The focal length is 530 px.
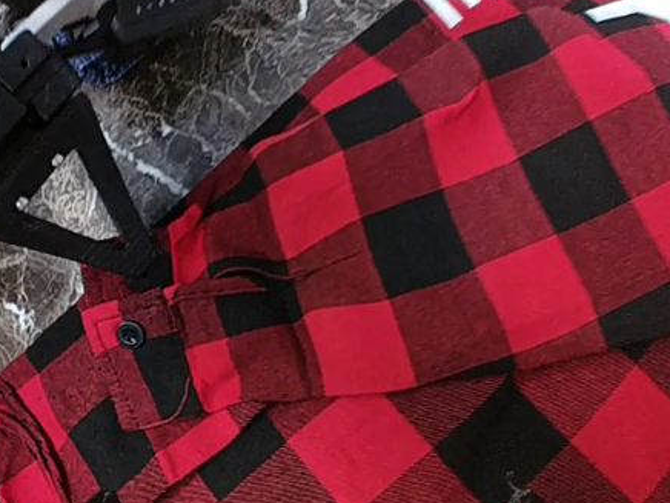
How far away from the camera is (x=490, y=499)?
177 millimetres

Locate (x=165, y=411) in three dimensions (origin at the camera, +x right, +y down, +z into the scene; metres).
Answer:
(-0.071, 0.067, 0.206)

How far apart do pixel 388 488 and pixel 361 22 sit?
0.773 feet

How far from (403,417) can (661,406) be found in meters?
0.10

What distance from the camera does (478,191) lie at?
0.680 ft

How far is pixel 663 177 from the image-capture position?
18.5 cm

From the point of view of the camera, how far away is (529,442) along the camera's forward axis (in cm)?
18.2

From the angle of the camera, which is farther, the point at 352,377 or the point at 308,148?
the point at 308,148

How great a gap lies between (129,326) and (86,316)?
0.03 m

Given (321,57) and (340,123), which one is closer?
(340,123)

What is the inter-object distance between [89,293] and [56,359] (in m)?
0.04

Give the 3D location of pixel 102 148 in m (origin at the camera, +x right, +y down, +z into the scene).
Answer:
(-0.086, -0.039, 0.180)

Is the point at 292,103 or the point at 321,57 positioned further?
the point at 321,57

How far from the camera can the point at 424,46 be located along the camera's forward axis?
238mm

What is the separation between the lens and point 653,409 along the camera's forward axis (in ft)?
0.57

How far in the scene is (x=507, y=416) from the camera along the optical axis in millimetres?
187

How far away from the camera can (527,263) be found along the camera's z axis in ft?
0.64

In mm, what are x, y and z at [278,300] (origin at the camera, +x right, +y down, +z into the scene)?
(-23, 20, 216)

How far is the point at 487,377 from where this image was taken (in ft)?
0.63

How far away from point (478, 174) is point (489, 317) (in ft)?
0.19

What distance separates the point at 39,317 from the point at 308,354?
162 millimetres
